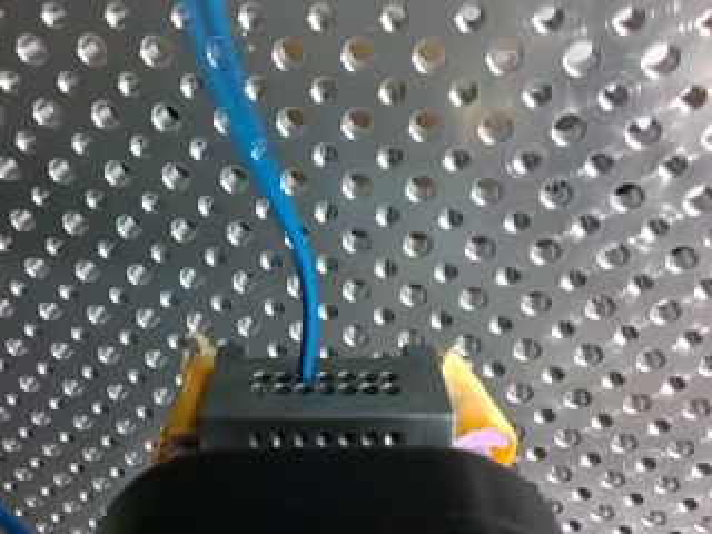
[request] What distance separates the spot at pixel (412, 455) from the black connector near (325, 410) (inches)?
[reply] 1.1 inches.
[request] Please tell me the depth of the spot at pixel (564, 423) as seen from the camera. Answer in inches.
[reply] 10.1 inches.
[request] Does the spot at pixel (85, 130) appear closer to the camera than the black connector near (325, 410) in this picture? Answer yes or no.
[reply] No.
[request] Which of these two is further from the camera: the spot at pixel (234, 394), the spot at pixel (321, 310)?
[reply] The spot at pixel (321, 310).
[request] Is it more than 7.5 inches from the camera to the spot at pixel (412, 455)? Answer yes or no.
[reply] No.
